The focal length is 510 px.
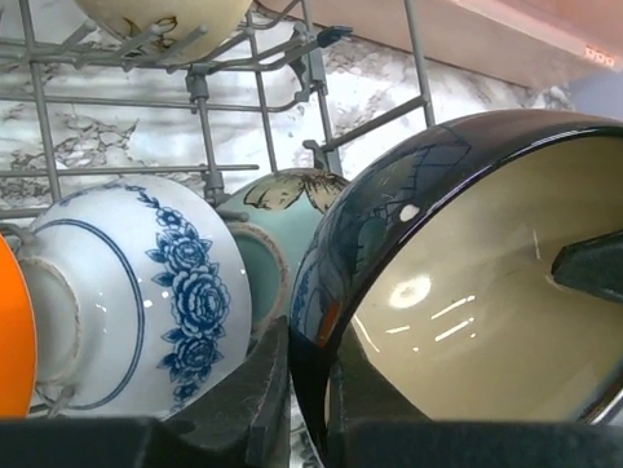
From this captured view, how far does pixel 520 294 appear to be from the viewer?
0.176m

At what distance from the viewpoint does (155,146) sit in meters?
0.341

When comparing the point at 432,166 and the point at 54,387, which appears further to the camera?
the point at 54,387

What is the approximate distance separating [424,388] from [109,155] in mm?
245

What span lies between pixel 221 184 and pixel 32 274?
0.481ft

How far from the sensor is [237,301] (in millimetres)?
212

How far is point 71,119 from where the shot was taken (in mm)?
315

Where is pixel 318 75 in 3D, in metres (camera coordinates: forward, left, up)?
(0.322, -0.005, 0.098)

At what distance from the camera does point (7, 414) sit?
0.170m

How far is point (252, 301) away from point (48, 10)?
0.231m

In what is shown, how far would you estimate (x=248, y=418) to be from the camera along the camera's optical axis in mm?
78

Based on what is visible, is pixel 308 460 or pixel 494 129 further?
pixel 308 460

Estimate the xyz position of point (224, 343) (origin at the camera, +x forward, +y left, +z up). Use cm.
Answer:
(20.7, 3.6, -4.5)

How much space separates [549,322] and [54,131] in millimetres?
286

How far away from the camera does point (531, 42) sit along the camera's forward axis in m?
0.455

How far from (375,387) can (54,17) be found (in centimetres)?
32.5

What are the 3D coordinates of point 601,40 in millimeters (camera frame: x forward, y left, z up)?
(484, -281, 187)

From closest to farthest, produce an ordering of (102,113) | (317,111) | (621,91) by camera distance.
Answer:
(102,113) < (317,111) < (621,91)

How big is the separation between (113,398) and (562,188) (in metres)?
0.176

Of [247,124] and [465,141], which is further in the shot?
[247,124]

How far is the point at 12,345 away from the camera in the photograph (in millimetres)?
170

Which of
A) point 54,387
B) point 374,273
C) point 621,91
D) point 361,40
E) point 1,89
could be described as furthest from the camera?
point 621,91

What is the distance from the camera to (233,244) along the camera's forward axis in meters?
0.219
